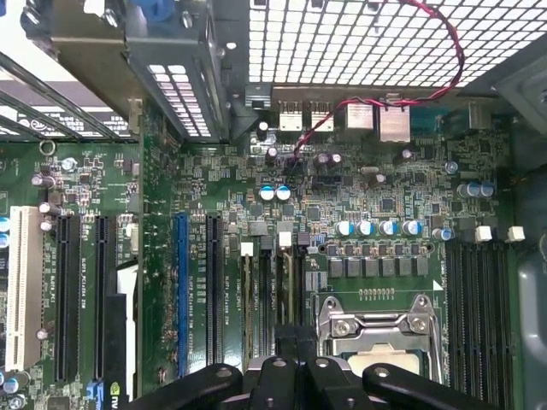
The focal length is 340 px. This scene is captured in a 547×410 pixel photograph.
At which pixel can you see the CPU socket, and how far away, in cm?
(375, 334), 19.5 cm

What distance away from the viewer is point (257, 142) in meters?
0.203

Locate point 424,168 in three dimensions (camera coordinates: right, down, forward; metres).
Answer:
(0.094, -0.026, 0.209)

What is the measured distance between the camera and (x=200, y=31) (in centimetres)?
9.4

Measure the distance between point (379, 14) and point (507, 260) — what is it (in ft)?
0.565

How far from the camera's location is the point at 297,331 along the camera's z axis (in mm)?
150

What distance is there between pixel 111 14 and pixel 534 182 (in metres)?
0.228

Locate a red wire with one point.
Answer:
(459, 52)

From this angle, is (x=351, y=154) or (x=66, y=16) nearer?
(x=66, y=16)

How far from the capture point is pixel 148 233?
133 millimetres

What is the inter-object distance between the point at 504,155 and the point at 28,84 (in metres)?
0.254

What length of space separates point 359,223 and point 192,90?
12.2 cm

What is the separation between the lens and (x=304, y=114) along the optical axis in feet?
0.627

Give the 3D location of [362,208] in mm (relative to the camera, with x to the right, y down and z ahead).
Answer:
(55, -1, 204)

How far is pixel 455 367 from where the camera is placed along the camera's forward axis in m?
0.200

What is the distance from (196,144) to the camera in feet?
0.657

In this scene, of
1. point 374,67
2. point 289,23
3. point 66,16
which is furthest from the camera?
point 374,67

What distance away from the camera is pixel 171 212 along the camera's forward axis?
0.168 m
